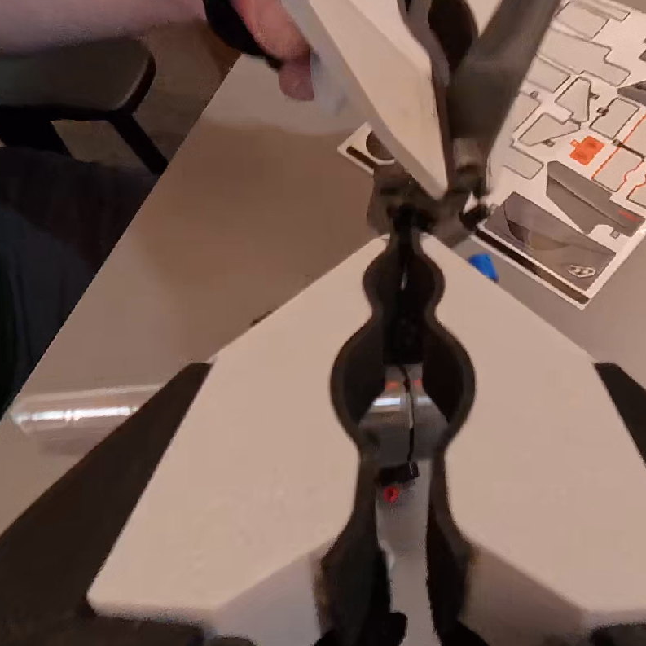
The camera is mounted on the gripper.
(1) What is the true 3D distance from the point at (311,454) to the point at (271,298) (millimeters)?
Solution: 232
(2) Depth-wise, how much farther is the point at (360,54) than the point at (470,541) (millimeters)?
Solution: 74
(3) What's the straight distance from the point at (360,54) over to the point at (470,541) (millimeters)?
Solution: 111
